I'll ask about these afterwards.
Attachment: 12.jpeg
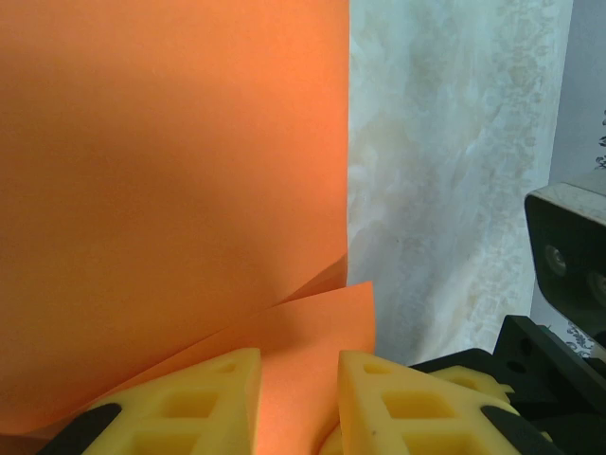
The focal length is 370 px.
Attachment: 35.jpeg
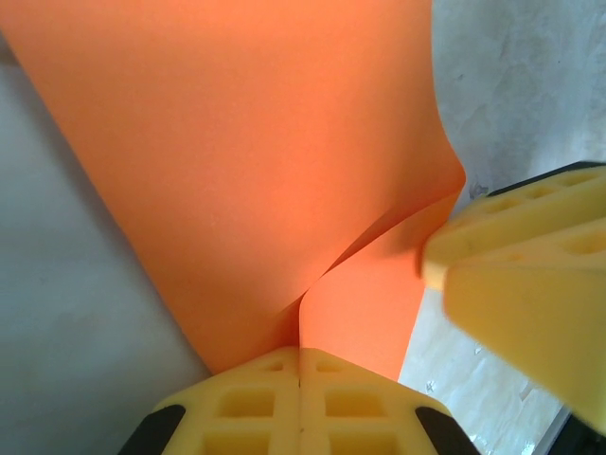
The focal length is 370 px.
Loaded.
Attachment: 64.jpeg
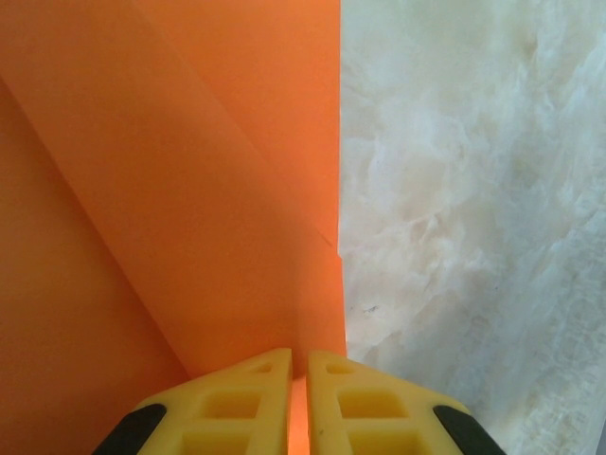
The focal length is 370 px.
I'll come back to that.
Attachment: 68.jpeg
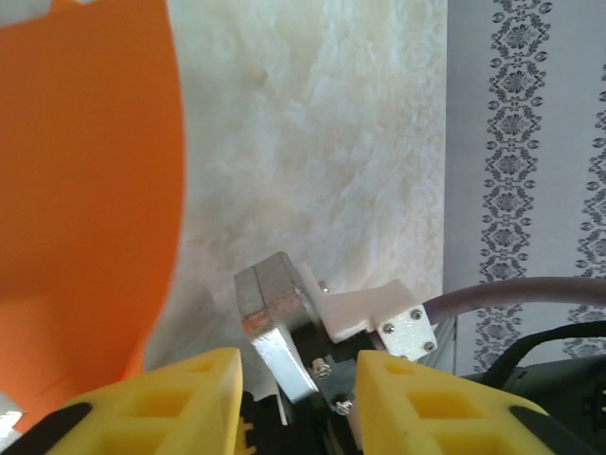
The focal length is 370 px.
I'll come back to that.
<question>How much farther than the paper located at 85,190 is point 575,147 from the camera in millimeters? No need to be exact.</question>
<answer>389</answer>
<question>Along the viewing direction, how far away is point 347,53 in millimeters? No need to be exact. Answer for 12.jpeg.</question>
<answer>111</answer>
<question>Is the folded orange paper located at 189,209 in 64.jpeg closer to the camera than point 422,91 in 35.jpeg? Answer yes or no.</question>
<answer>yes</answer>
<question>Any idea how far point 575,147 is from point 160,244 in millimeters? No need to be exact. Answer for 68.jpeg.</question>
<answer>590</answer>
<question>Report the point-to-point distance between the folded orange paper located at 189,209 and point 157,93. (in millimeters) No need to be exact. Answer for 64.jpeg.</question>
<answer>21</answer>
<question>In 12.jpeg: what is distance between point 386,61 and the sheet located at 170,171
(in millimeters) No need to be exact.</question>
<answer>93</answer>
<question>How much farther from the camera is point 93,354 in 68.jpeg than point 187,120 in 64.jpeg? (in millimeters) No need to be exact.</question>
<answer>69</answer>
